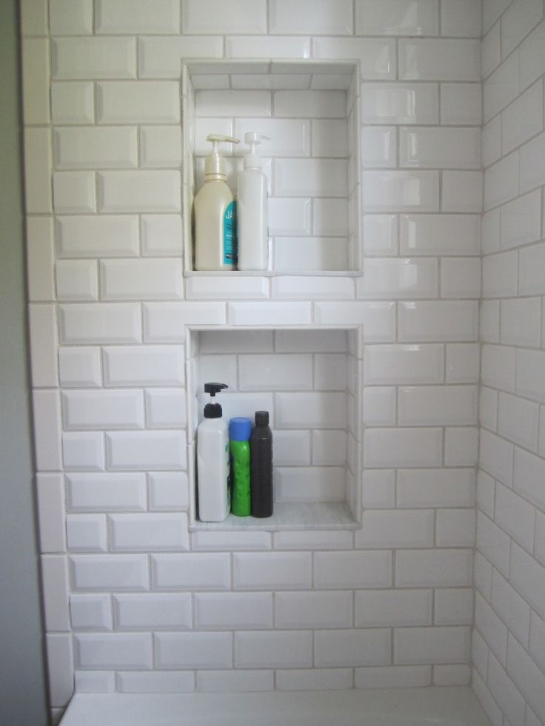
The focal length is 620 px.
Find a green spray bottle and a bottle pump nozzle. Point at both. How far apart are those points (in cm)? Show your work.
Green spray bottle: at (240, 465), depth: about 117.2 cm
Bottle pump nozzle: at (215, 158), depth: about 112.0 cm
Difference across the image: about 56.6 cm
Depth difference = 117.2 - 112.0 = 5.2 cm
Total distance = sqrt(difference across the image^2 + depth difference^2) = sqrt(56.6^2 + 5.2^2) = 56.8 cm
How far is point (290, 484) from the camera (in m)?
1.233
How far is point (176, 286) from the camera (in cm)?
110.6
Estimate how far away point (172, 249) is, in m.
1.103
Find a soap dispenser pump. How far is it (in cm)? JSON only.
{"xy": [213, 460], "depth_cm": 113.9}
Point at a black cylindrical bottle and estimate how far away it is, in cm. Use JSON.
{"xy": [261, 465], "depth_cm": 116.6}
